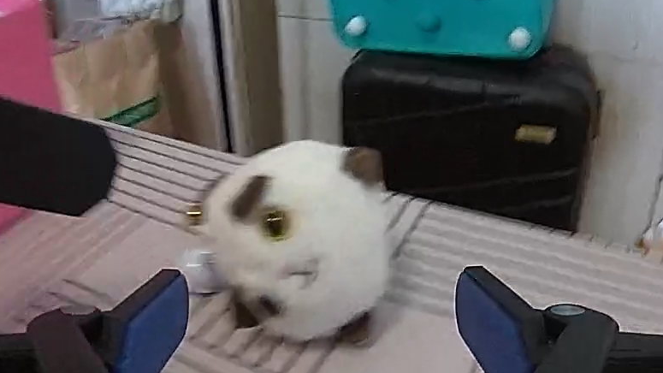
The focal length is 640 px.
Input: Which side should I shove the black suitcase seen at (480, 134) from, right or left, so it slides out of the frame across the more distant side edge?
Output: Right.
Input: Suppose the black suitcase seen at (480, 134) gets nudged to the left in the picture; would it end up more centred?
Output: Yes.
